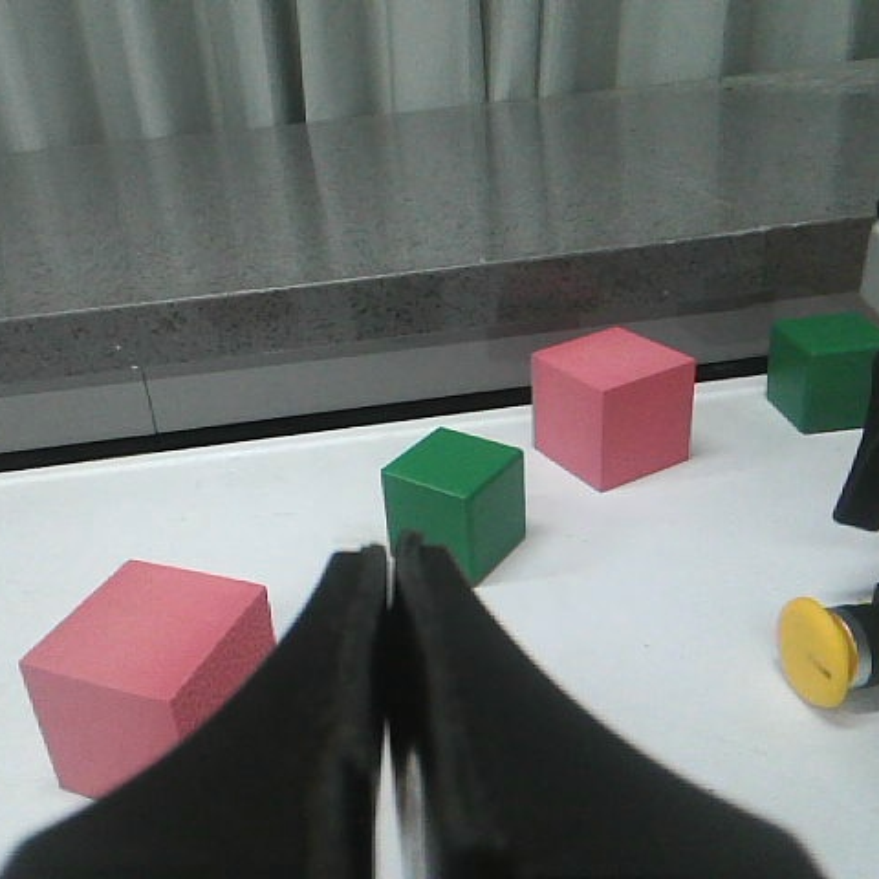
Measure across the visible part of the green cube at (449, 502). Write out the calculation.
True span ~ 7.2 cm
Edges: (383, 483), (524, 524)
Apparent span = sqrt((524 - 383)**2 + (524 - 483)**2) = 147 px
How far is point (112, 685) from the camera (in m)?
0.287
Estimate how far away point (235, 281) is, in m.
0.532
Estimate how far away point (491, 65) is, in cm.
110.5
